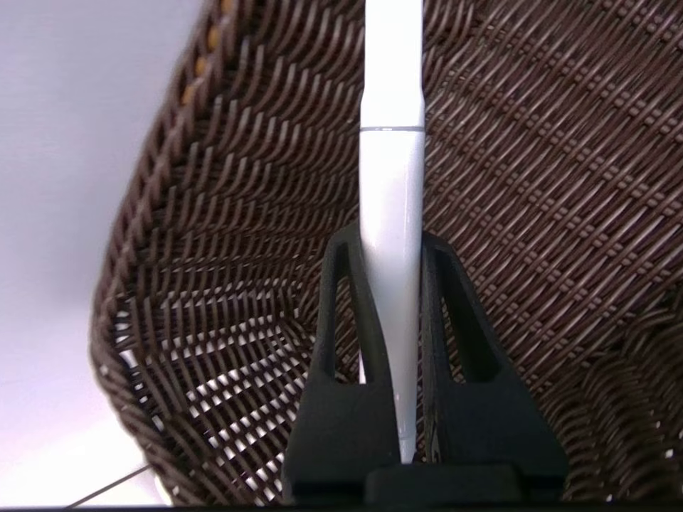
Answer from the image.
Who's closer to the camera, the surface at (480, 30) or the white marker at pixel (392, 184)?

white marker at pixel (392, 184)

Straight-line distance, the surface at (344, 136) to the white marker at pixel (392, 184) in millimeters?

62

Which is farther from the spot the photo was taken from, the surface at (30, 104) or the surface at (53, 431)?

surface at (53, 431)

If I'm looking through this camera, how far away is the surface at (344, 136) in millimeters?

201

